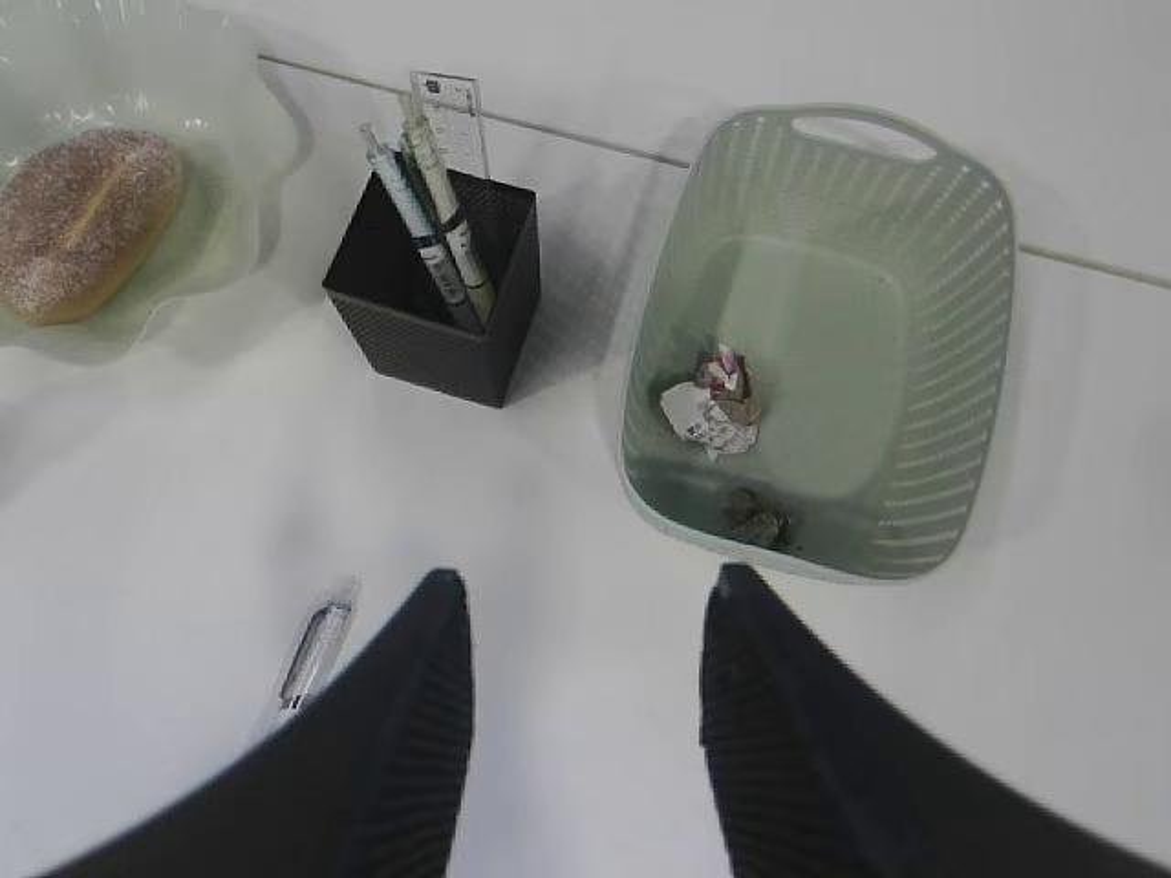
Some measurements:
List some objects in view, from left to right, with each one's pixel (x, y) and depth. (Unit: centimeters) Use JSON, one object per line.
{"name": "bread bun", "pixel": [83, 213], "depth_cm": 43.7}
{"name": "pale green bowl", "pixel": [176, 70], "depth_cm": 50.1}
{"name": "black pen holder", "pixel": [377, 280], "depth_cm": 42.4}
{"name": "clear pen", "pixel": [418, 132], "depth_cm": 36.7}
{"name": "clear pen", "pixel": [432, 249], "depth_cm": 41.4}
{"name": "clear plastic ruler", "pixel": [452, 105], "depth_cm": 36.4}
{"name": "crumpled wrapper", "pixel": [718, 410], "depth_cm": 45.2}
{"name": "dark crumpled object", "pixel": [752, 518], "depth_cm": 43.3}
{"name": "green plastic basket", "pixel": [862, 266], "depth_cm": 49.4}

